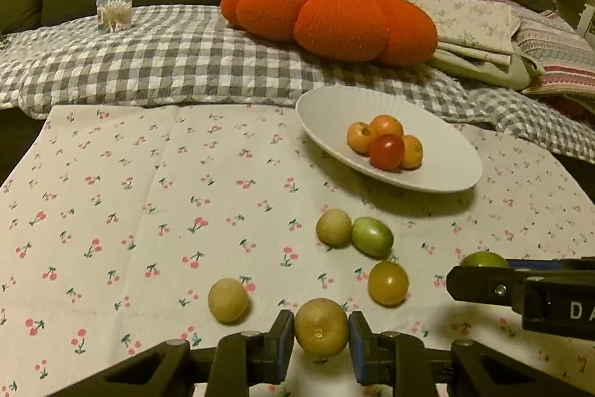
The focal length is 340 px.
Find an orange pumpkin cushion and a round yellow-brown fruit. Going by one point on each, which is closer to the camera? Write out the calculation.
Orange pumpkin cushion: at (335, 18), depth ≈ 37.4 cm
Round yellow-brown fruit: at (322, 326), depth ≈ 14.1 cm
Comparison: 14.1 < 37.4
Closer to the camera: round yellow-brown fruit
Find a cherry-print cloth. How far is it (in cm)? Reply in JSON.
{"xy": [143, 228], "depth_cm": 24.0}
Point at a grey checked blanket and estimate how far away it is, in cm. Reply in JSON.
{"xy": [166, 54], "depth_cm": 36.8}
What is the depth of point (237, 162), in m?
0.319
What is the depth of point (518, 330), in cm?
23.3
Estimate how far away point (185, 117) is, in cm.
36.8
